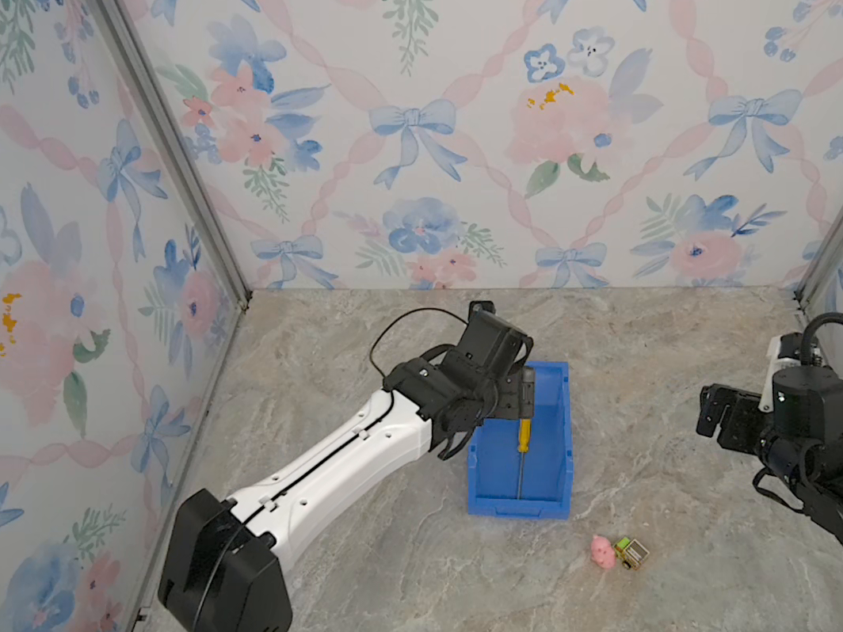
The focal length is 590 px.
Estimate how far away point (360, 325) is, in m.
1.17
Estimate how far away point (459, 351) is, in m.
0.62
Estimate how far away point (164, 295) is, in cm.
99.0
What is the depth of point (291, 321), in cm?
118.8
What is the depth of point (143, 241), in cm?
92.6
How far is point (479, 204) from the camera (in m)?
1.10
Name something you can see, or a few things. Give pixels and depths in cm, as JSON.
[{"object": "pink pig toy", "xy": [601, 550], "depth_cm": 86.1}, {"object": "small colourful toy block", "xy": [631, 553], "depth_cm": 85.2}]
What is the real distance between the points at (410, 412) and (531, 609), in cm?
44.7
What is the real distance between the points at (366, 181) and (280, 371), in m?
0.38
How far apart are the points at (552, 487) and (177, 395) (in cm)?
64.3
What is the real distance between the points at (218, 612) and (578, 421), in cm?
69.9
